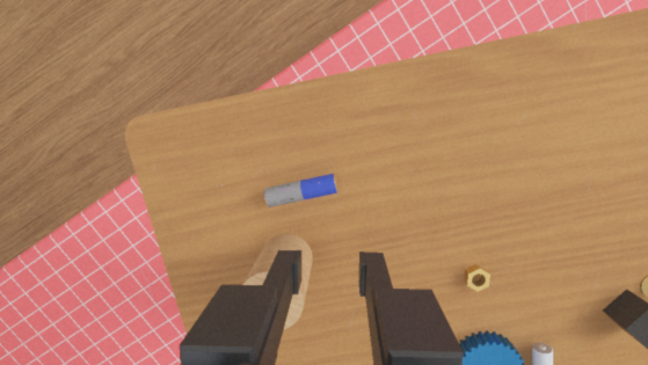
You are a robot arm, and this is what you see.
**Question:** Quick one: depth of the nut at pixel (479, 283)?
**Answer:** 276 mm.

**Question:** Give me the depth of the gear at pixel (490, 358).
**Answer:** 276 mm.

**Question:** Let me check the distance from the nut at pixel (479, 283) to the cube at pixel (638, 319).
**Answer:** 109 mm.

